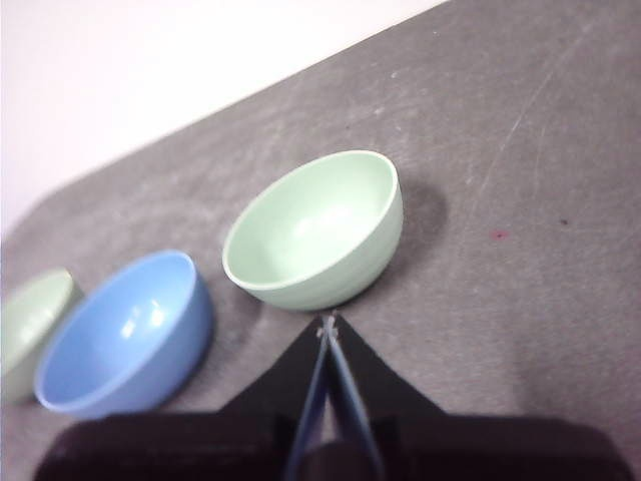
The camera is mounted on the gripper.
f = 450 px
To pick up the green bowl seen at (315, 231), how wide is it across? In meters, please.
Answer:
Something like 0.120 m.
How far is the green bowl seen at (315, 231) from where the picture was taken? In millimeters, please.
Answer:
It's roughly 378 mm from the lens.
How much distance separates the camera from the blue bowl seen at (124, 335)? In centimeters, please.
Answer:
Maybe 38.8 cm.
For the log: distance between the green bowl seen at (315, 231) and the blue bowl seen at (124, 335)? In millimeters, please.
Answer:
About 186 mm apart.
